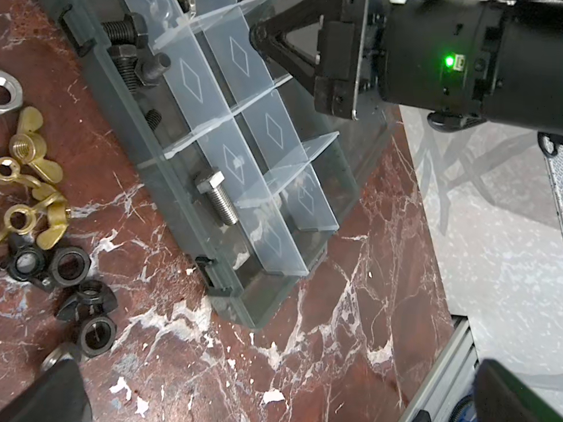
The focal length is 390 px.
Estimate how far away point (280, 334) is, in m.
0.39
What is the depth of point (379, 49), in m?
0.21
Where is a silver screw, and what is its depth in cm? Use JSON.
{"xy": [210, 180], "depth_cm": 32.2}
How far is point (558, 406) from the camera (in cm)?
63.1
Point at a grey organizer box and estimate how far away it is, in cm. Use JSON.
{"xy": [294, 158], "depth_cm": 37.2}
